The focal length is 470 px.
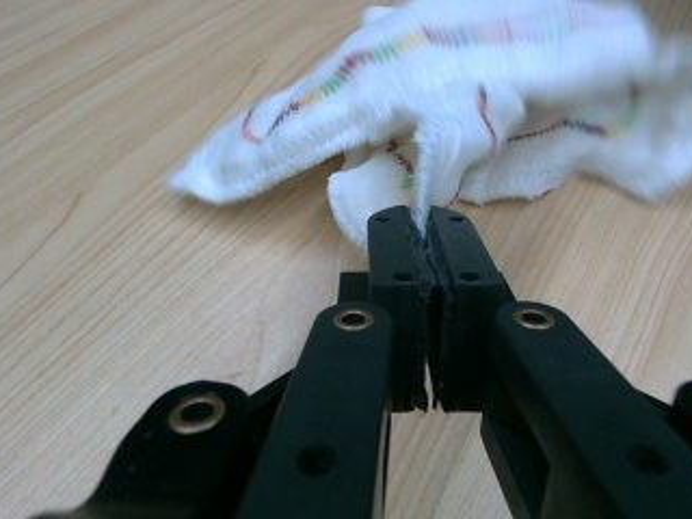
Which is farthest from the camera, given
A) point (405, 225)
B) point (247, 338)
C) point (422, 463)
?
point (247, 338)

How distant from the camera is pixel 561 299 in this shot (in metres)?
0.163

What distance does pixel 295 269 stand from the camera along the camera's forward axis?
175 mm

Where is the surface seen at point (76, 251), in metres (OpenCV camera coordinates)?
(-0.102, -0.003, 0.185)

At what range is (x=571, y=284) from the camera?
166 millimetres

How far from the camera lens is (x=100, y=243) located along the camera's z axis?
187 millimetres

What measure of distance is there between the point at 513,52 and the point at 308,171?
9.4 centimetres

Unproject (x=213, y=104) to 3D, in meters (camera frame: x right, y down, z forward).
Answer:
(-0.064, -0.075, 0.232)

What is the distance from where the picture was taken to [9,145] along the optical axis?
0.220m

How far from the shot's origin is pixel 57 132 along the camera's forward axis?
225mm

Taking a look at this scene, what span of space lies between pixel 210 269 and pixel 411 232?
0.099 m

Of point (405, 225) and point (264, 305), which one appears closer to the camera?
point (405, 225)

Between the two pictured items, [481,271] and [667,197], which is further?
[667,197]

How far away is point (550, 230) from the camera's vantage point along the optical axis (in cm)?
18.1

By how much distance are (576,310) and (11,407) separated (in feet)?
0.612

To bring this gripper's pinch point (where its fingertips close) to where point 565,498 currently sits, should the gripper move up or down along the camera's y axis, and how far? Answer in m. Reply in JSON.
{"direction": "down", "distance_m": 0.022}

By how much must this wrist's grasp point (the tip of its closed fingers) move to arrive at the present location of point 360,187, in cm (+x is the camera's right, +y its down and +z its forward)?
(-1.4, -3.2, 5.5)

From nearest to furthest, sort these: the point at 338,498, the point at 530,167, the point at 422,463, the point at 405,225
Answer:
the point at 338,498
the point at 405,225
the point at 422,463
the point at 530,167

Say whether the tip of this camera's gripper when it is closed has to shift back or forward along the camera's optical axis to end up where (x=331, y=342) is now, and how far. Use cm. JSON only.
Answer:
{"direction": "back", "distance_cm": 3.9}

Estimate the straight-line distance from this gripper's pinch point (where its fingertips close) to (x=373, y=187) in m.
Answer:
0.064

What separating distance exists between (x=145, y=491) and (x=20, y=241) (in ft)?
0.574

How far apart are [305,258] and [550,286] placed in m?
0.091

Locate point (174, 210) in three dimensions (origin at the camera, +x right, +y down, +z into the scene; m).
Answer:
(-0.069, -0.020, 0.195)

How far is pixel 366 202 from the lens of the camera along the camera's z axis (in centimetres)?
16.6

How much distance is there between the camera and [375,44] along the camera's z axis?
168mm

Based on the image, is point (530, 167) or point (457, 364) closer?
point (457, 364)

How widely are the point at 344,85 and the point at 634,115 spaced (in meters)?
0.116
